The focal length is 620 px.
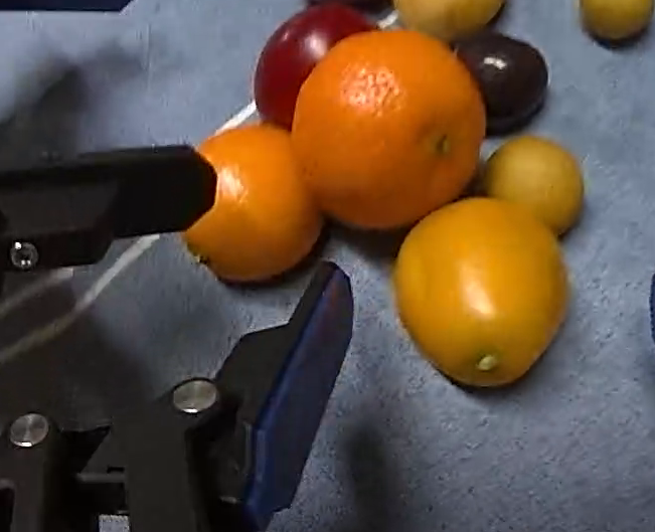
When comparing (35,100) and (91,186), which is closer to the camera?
(91,186)

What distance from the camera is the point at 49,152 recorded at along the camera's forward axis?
19.8cm

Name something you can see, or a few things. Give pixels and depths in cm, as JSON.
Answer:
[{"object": "yellow-orange fruit", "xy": [480, 289], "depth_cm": 11.6}]

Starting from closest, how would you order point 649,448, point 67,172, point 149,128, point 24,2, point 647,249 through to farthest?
point 67,172 < point 649,448 < point 647,249 < point 24,2 < point 149,128

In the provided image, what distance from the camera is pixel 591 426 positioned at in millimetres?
127

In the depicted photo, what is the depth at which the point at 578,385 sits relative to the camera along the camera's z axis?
13.2 cm

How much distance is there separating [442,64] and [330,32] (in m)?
0.04

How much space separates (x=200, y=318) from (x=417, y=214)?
0.212ft

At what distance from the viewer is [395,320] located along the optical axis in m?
0.15

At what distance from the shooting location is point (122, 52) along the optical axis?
0.699 feet

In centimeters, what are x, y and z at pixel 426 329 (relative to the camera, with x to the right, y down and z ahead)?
(1.9, 1.3, 12.3)

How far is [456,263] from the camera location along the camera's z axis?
120 mm

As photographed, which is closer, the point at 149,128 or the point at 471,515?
the point at 471,515

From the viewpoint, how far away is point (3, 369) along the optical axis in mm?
162

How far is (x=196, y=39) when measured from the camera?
0.21 m

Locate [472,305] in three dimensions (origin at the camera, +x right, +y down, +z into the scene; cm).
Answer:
(2.7, 0.8, 11.6)

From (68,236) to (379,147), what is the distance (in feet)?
0.20
